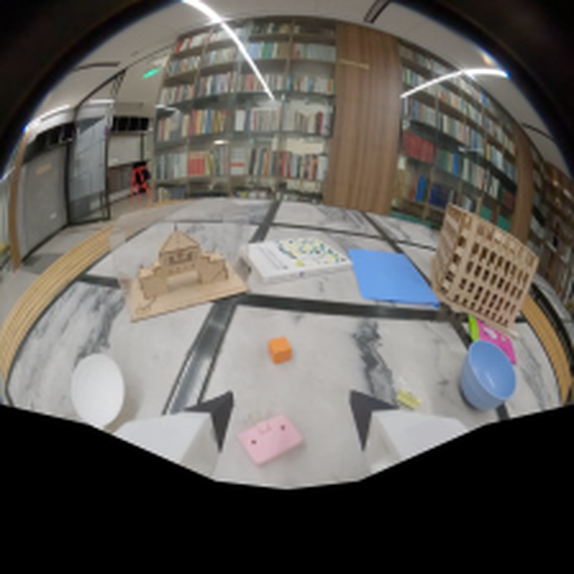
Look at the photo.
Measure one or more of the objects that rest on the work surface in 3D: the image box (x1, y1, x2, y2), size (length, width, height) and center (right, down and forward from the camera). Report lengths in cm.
orange cube: [269, 338, 292, 364]; [3.1, 2.6, 3.0]; [-1.2, 10.4, 34.4] cm

